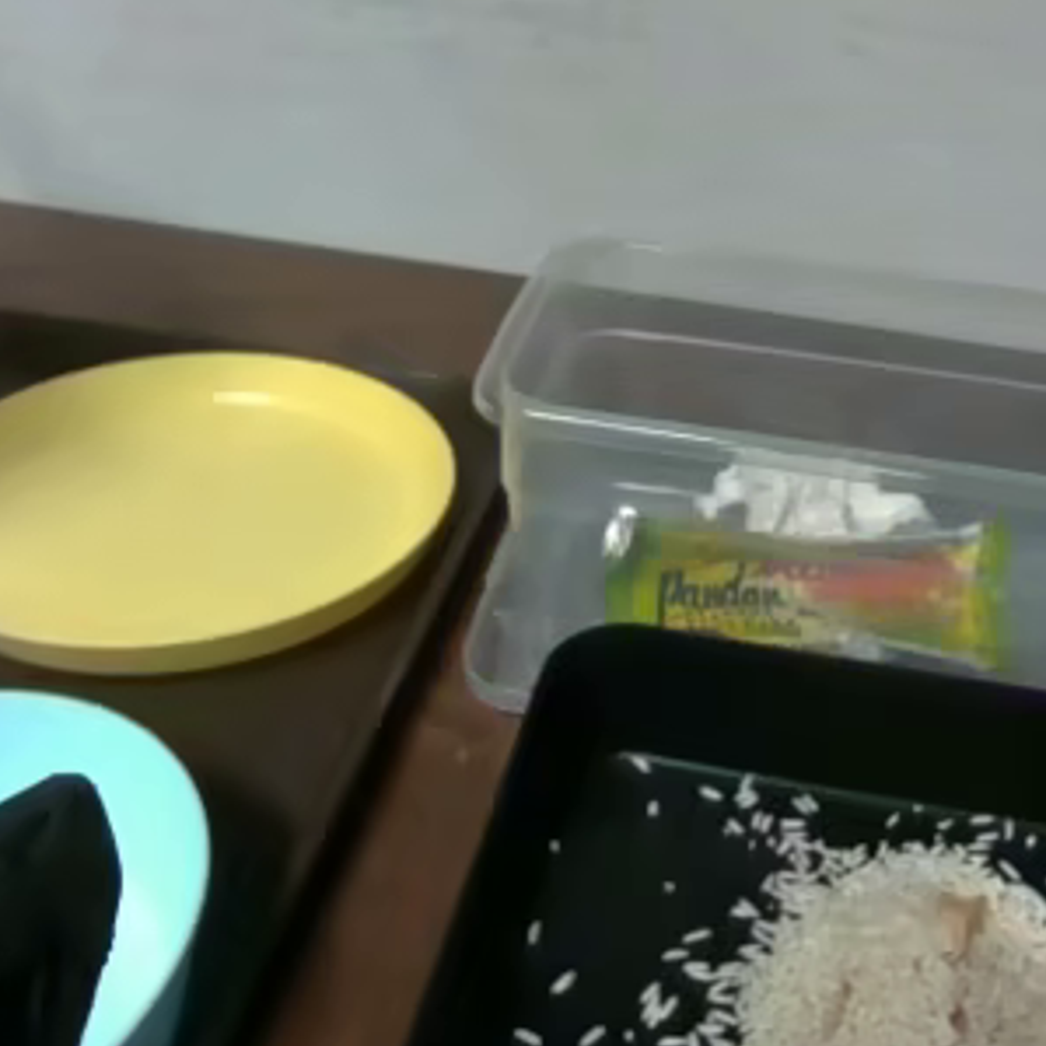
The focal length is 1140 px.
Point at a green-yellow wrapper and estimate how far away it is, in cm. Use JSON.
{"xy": [876, 599], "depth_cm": 35.8}
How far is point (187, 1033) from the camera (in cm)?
24.1
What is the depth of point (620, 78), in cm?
56.3
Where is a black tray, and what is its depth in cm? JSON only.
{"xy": [921, 746], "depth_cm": 30.6}
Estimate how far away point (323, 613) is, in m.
0.346
